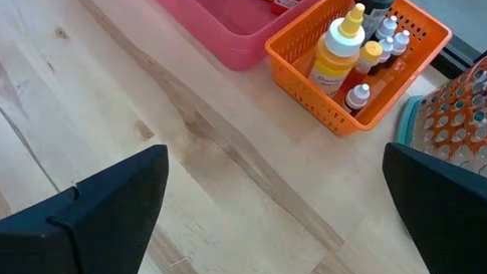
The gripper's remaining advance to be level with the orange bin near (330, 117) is 0.170 m.
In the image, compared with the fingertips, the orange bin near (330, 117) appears higher.
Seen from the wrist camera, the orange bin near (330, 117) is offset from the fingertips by 0.057 m to the right.
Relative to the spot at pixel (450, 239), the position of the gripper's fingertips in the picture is higher.
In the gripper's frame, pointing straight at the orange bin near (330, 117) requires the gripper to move down.
